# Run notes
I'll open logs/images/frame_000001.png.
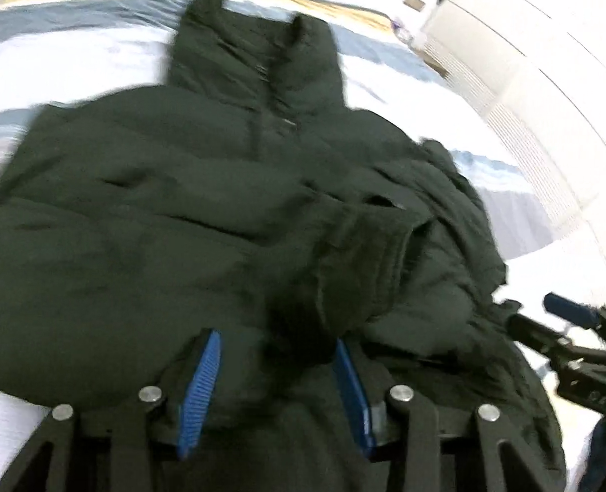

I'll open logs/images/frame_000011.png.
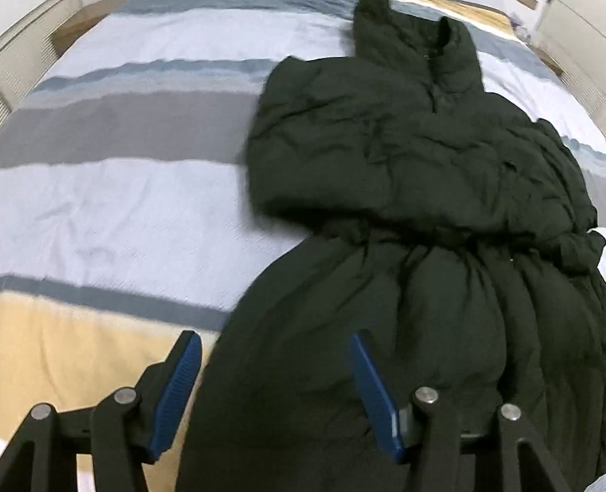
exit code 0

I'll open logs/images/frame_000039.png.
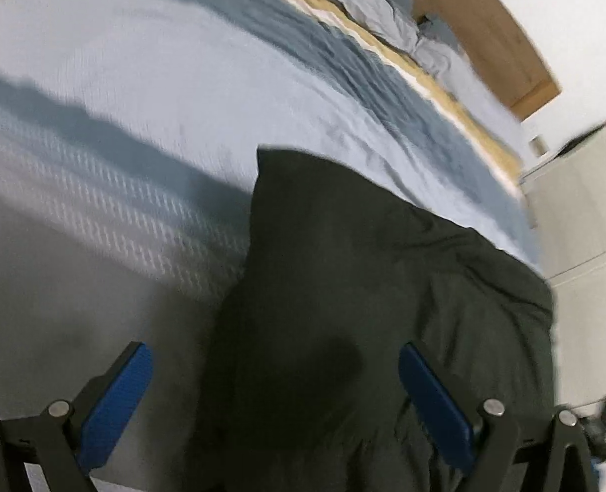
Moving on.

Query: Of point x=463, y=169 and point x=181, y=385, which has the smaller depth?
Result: Point x=181, y=385
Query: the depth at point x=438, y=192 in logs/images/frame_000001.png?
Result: 28.1 centimetres
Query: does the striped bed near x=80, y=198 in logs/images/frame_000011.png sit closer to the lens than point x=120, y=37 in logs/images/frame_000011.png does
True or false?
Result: True
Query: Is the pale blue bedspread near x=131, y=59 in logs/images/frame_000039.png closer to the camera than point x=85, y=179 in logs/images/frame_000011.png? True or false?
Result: True
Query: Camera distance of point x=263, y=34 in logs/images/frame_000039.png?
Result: 44.5 centimetres
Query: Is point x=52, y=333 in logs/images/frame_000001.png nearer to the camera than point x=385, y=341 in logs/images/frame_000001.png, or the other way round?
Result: Point x=52, y=333 in logs/images/frame_000001.png
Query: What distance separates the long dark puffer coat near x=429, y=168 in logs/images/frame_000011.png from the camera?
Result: 26.1 centimetres
